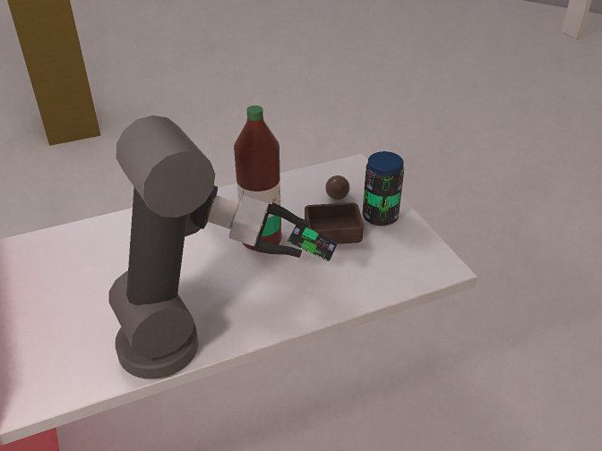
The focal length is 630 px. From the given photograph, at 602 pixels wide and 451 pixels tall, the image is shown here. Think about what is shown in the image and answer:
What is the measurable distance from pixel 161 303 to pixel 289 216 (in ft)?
1.01

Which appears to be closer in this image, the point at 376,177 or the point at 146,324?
the point at 146,324

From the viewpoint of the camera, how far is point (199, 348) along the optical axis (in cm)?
112.7

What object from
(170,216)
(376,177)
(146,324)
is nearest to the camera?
(170,216)

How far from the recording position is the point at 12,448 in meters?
1.09

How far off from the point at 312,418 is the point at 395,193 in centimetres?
72.8

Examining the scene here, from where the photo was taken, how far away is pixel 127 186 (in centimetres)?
258.0

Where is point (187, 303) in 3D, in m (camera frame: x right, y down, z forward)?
(-0.217, 0.150, 1.214)

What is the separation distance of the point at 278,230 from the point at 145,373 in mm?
414

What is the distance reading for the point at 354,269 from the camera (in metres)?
1.29

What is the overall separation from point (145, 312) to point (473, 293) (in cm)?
137.9

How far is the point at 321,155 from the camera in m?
2.77

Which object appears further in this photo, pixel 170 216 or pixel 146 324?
pixel 146 324

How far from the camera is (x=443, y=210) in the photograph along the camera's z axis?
2.46 m

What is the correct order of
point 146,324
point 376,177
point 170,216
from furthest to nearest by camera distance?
point 376,177 > point 146,324 > point 170,216

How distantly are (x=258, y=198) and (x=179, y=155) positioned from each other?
400mm

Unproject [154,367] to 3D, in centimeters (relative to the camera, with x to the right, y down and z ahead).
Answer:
(-24.4, 23.6, 105.4)

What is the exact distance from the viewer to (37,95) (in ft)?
8.76

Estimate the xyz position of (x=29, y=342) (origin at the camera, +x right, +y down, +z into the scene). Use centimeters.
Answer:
(-48.7, 21.0, 114.0)

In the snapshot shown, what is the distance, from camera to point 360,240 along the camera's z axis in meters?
1.35

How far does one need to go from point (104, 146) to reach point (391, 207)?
1.84 metres

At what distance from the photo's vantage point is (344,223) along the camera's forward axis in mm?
1402
